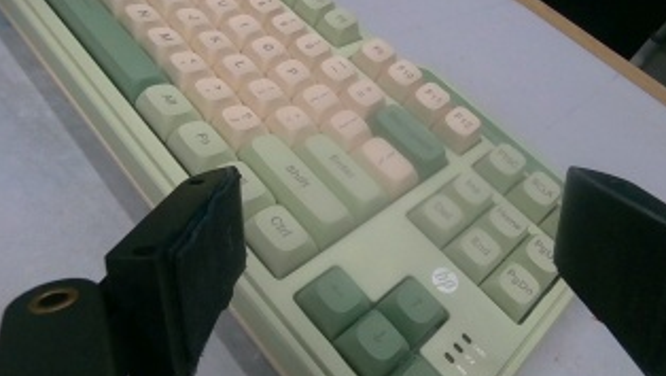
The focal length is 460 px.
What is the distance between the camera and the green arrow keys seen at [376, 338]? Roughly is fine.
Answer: 14 cm
